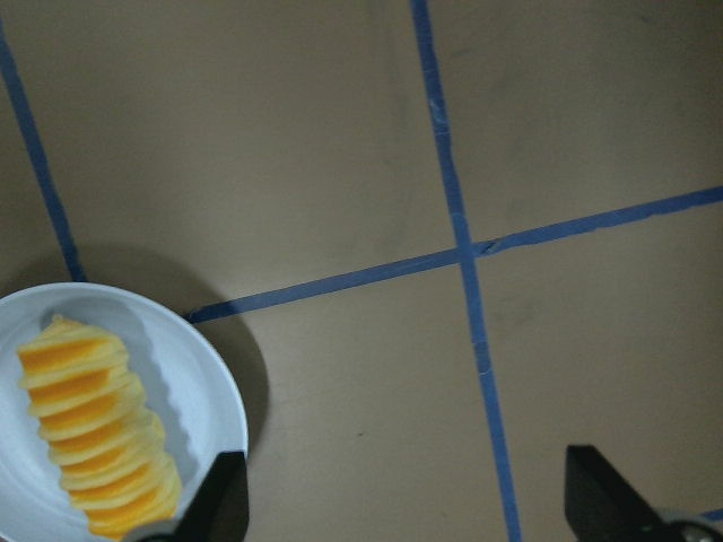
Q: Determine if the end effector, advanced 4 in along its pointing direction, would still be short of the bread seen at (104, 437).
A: yes
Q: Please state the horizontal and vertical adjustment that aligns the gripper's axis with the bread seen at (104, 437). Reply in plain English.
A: To line the gripper up with the bread seen at (104, 437) in its own frame, it should move 16.8 cm left and 5.9 cm down.
